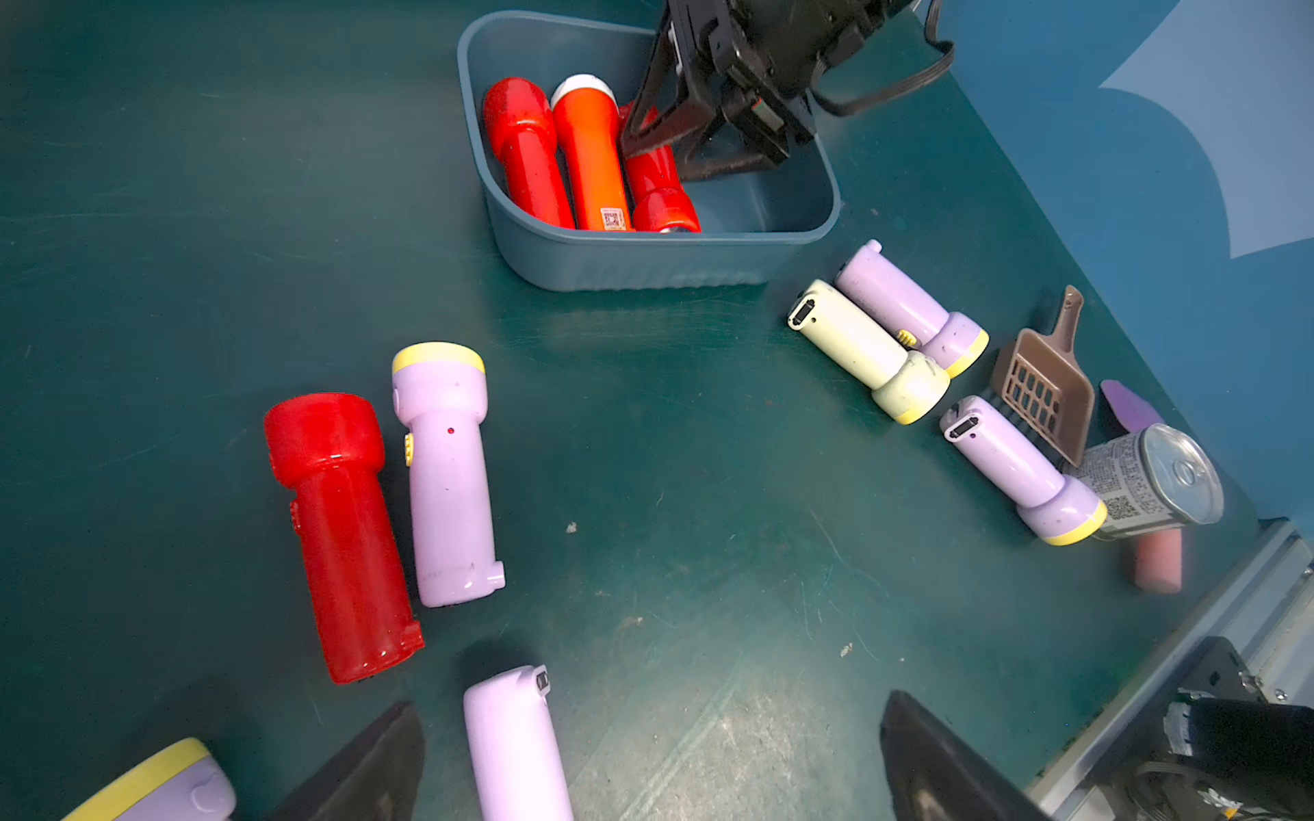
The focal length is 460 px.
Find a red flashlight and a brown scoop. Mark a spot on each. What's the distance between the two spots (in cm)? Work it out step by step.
Red flashlight: pixel (321, 432), depth ≈ 19.9 cm
Brown scoop: pixel (1042, 386), depth ≈ 40.0 cm
Gap across the image ≈ 48.5 cm
Depth gap = 40.0 − 19.9 = 20.1 cm
Straight-line distance = √(gap across the image² + depth gap²) = √(48.5² + 20.1²) = 52.5 cm
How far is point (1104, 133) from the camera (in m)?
0.46
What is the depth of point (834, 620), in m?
0.29
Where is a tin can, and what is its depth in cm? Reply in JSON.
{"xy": [1152, 474], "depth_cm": 32.1}
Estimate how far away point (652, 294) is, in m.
0.32
